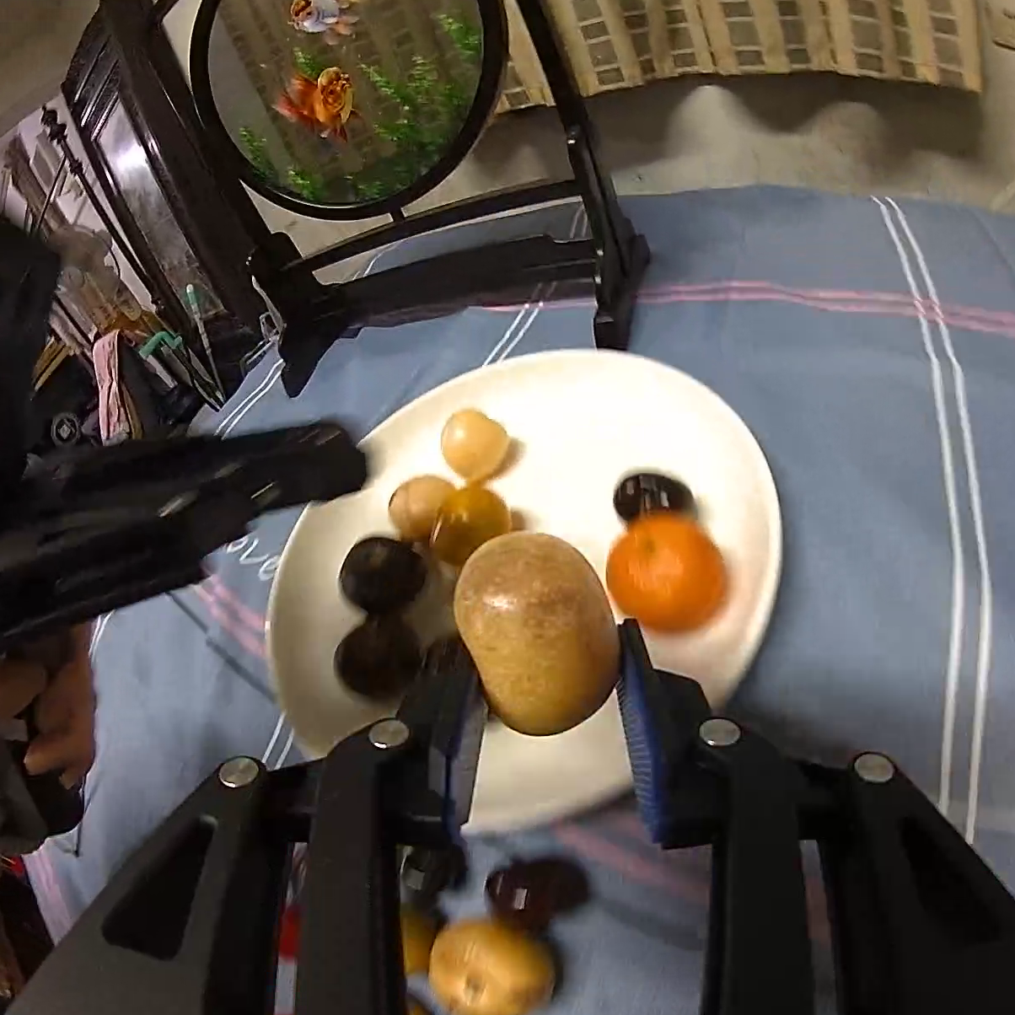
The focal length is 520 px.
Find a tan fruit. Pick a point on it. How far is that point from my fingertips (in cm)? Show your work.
Where the fingertips would meet: pixel (561, 646), depth ≈ 12.9 cm
Tan fruit: pixel (534, 633), depth ≈ 9.9 cm
Ahead = object depth - fingertip depth = 9.9 - 12.9 = -3.0 cm
Right of the fingertips ≈ -0.5 cm
Down from the fingertips ≈ -1.1 cm
Total distance = √(ahead² + right² + down²) = √((-3.0)² + (-0.5)² + (-1.1)²) = 3.2 cm
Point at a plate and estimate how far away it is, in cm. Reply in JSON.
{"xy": [647, 410], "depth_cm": 26.5}
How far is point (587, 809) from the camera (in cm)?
17.3
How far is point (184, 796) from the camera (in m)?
0.22
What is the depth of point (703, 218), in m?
0.41
